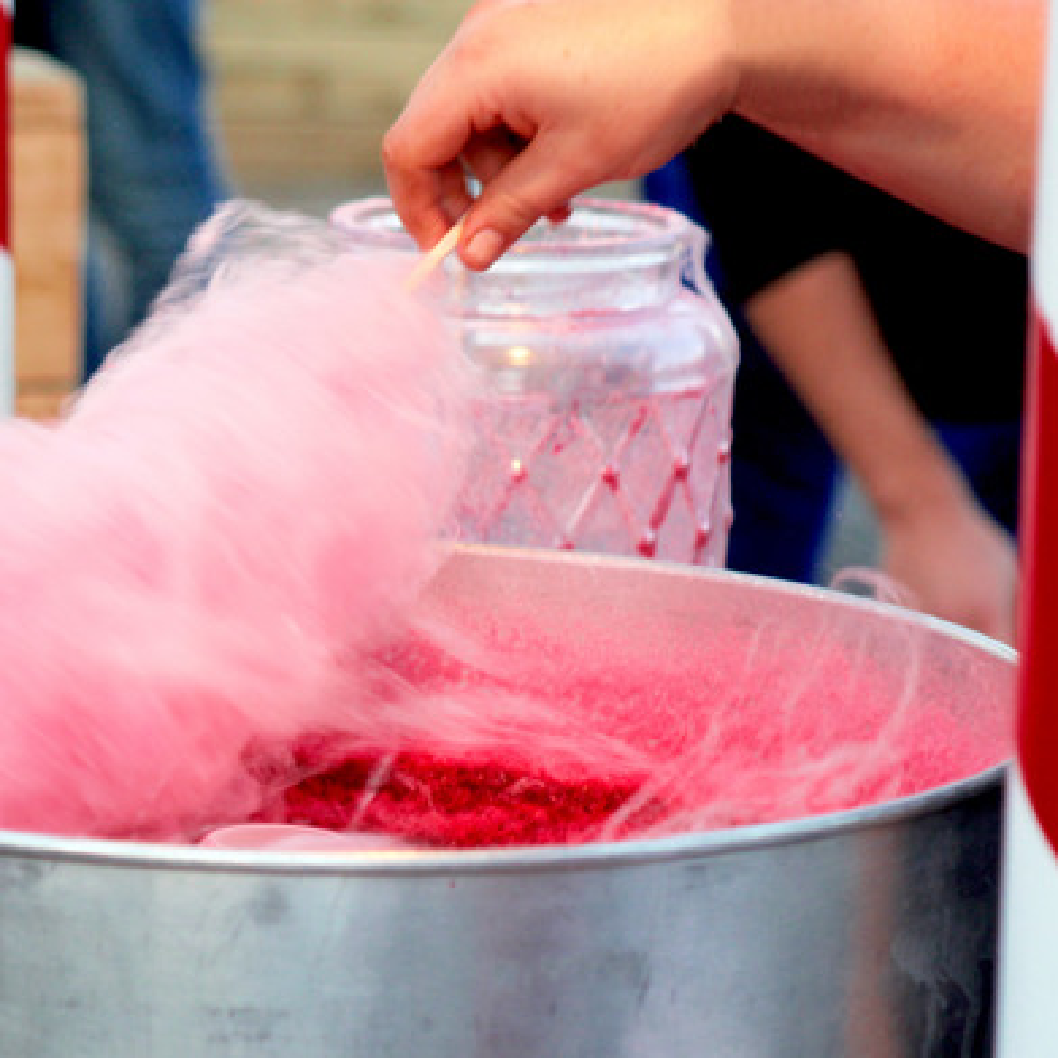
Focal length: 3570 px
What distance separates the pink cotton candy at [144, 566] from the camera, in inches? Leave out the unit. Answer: 57.8
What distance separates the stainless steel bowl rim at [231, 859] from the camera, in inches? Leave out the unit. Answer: 51.7
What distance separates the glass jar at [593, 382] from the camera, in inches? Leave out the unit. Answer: 81.2
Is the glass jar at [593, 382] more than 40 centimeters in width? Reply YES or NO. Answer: NO
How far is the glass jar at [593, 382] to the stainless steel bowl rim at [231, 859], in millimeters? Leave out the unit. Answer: 804
